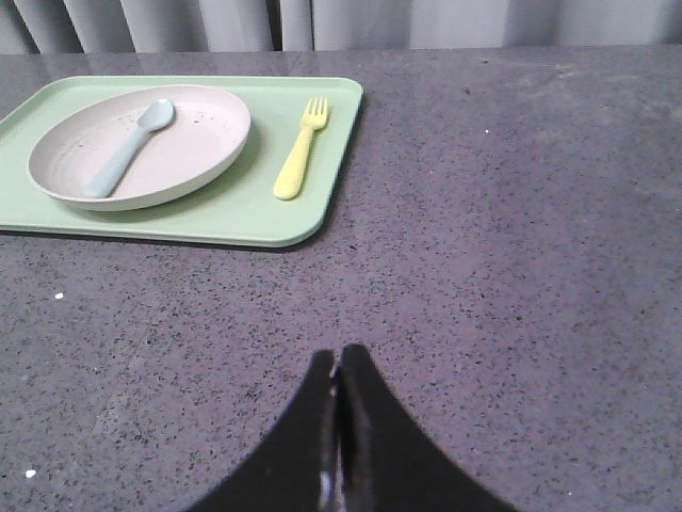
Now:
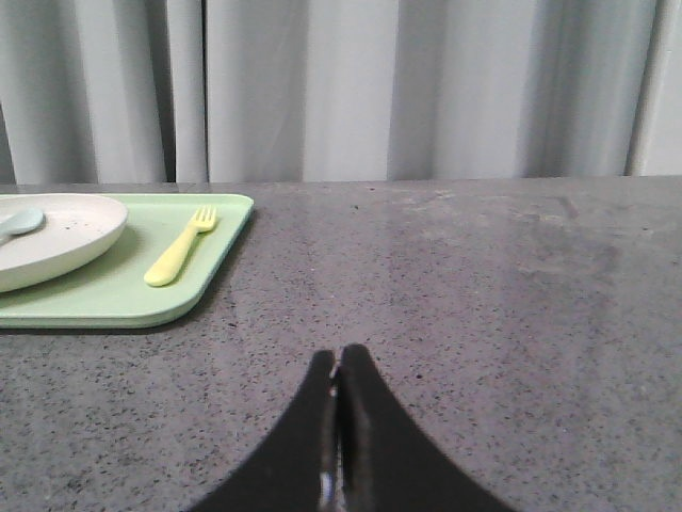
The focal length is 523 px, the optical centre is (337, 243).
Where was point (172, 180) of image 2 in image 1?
[279, 48]
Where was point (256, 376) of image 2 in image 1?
[376, 305]
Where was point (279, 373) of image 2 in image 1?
[395, 305]
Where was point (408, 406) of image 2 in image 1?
[507, 349]
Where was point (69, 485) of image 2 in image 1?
[248, 395]
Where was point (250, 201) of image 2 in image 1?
[360, 87]
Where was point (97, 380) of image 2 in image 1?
[251, 298]
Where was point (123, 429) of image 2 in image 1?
[278, 348]
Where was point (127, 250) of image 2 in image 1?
[252, 151]
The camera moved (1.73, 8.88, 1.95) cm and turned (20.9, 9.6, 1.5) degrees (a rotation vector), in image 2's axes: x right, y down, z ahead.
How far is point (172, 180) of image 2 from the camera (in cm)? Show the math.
Match in image 1: (279, 48)
Lens distortion: small
Without the rotation = (279, 48) rotated by (-20.9, -9.6, -1.5) degrees = (191, 247)
Disparity in y = 247 - 180 = 67 px
Pixels from centre = 247 - 243 = 4 px
Depth = (focal length * move down - pixels from centre * move ahead) / disparity = (523 * 8.88 - 4 * 1.95) / 67 = (4644.24 - 7.8) / 67 = 4636.44 / 67 = 69.2 cm
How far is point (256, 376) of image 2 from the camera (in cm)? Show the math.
Match in image 1: (376, 305)
Lens distortion: small
Without the rotation = (376, 305) rotated by (-20.9, -9.6, -1.5) degrees = (291, 518)
Disparity in y = 518 - 376 = 142 px
Pixels from centre = 518 - 243 = 275 px
Depth = (focal length * move down - pixels from centre * move ahead) / disparity = (523 * 8.88 - 275 * 1.95) / 142 = (4644.24 - 536.25) / 142 = 4107.99 / 142 = 28.9 cm
